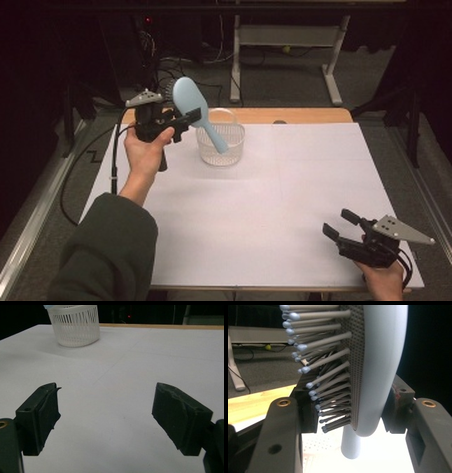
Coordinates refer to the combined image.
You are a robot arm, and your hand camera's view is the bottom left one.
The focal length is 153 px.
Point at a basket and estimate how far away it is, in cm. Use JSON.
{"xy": [76, 326], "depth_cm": 35.1}
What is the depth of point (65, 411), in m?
0.209
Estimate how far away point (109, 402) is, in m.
0.209
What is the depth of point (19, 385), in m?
0.284
